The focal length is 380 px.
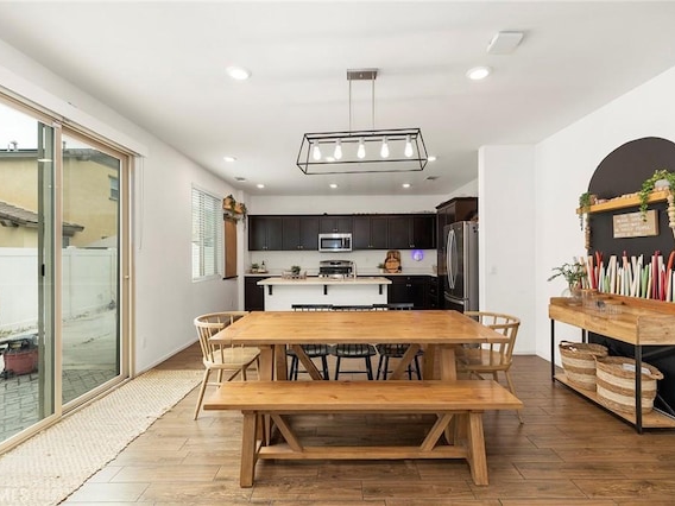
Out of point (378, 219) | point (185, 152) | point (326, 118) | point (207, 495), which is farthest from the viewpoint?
point (378, 219)

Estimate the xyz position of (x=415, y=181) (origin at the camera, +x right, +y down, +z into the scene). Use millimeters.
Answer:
(1393, -1292, 6862)

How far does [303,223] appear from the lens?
8.05 metres

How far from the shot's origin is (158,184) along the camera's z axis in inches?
170

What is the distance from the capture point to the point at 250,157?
510 centimetres

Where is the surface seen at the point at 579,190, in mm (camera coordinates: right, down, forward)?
(2470, -638, 3950)

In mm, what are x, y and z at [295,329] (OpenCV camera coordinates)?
(-289, 521, 2573)

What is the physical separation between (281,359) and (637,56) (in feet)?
10.6

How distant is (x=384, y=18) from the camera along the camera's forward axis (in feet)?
7.00

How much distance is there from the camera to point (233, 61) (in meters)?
2.56

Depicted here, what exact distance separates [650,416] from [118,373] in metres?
4.53

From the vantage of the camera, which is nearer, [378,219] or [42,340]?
[42,340]

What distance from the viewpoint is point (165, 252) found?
4.48 m

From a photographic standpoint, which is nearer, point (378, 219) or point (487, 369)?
point (487, 369)

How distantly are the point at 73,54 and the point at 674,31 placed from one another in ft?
12.4

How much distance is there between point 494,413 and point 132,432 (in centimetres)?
274

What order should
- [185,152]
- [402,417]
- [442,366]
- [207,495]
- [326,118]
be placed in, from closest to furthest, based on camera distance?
1. [207,495]
2. [442,366]
3. [402,417]
4. [326,118]
5. [185,152]

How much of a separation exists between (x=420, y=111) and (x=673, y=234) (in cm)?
217

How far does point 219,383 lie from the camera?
3.10 meters

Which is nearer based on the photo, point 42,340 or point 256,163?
point 42,340

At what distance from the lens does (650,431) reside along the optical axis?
2696 millimetres

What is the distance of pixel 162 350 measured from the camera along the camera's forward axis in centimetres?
443

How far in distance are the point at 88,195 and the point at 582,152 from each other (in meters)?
4.72
